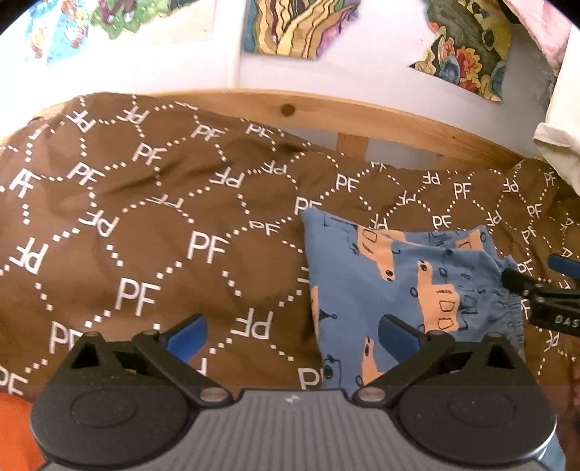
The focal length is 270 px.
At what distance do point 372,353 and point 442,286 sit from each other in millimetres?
89

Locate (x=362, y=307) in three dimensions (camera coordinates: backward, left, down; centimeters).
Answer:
(-19.3, -5.2, 4.3)

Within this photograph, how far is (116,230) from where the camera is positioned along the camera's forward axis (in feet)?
0.614

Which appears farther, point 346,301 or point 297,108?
point 297,108

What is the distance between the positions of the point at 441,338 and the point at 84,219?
251 mm

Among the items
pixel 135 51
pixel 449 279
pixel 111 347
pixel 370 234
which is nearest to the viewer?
pixel 111 347

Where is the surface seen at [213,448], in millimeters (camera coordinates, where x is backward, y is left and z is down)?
(-40, 16, 39)

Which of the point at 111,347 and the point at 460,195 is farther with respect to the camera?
the point at 460,195

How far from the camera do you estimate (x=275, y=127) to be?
0.362m

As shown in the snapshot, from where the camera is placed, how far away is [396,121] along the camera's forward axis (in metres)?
0.363

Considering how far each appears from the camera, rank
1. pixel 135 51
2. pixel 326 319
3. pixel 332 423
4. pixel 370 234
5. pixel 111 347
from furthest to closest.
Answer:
1. pixel 135 51
2. pixel 370 234
3. pixel 326 319
4. pixel 111 347
5. pixel 332 423

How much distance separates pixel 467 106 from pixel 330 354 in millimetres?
533

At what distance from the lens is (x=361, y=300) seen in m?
0.196

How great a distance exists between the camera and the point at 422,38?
32.7 centimetres

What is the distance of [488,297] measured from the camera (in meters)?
0.197

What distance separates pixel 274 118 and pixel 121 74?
31.3 centimetres

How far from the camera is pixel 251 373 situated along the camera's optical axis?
0.186 m

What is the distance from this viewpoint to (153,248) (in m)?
0.195

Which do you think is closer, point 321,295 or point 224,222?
point 321,295

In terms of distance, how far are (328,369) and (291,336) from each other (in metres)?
0.064

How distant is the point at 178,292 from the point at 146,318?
3.2 cm

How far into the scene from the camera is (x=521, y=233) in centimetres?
28.8

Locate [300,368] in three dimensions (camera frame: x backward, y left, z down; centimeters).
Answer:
(-19.5, -0.6, 9.2)
